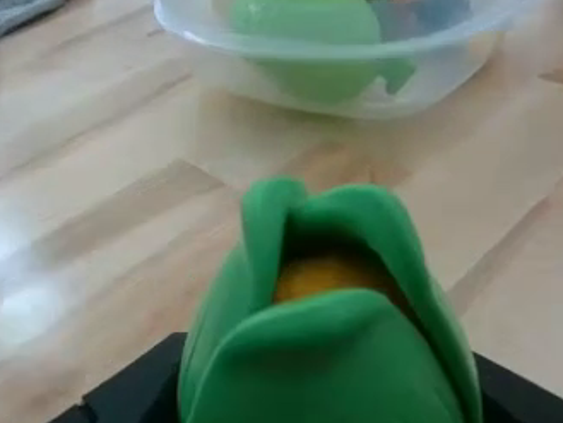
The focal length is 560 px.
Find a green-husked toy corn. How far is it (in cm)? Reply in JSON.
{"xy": [327, 377], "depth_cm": 6.8}
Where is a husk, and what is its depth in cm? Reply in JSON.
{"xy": [216, 394], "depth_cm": 6.9}
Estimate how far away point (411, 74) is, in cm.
24.6
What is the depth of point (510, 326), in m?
0.183
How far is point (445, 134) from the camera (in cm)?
25.8
